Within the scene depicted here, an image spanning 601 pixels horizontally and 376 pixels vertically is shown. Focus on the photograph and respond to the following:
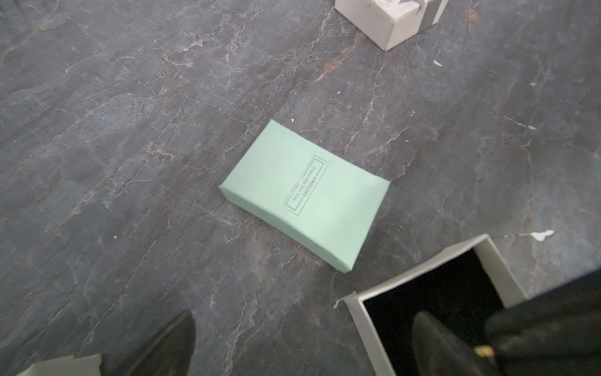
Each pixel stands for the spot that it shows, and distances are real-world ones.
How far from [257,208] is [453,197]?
0.132 metres

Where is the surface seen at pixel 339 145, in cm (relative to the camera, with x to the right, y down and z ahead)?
(2.9, -2.9, 16.8)

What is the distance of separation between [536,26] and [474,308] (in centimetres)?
28.5

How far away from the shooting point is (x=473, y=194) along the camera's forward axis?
0.153m

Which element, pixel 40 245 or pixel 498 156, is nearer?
pixel 40 245

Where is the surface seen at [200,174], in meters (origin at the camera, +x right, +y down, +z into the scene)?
(-0.069, -0.009, 0.158)

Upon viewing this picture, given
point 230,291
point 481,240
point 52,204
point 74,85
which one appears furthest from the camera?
point 74,85

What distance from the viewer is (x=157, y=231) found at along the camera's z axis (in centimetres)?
14.3

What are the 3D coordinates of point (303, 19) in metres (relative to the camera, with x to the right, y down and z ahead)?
(0.003, -0.157, 0.226)

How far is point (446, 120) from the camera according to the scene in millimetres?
178

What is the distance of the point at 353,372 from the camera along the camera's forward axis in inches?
4.51

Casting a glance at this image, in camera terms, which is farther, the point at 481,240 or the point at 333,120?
the point at 333,120

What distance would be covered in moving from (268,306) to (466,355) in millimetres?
92

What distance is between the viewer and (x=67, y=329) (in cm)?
12.2

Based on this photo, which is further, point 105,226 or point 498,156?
point 498,156

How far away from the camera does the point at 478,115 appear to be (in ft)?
0.593

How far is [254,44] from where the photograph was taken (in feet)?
0.693

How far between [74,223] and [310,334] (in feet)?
0.519

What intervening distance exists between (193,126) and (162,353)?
14.3cm

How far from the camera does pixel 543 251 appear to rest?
0.454 ft

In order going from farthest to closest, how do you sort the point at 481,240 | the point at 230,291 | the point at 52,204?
1. the point at 52,204
2. the point at 230,291
3. the point at 481,240

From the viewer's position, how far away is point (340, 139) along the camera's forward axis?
171 millimetres

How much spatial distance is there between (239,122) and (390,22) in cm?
15.1
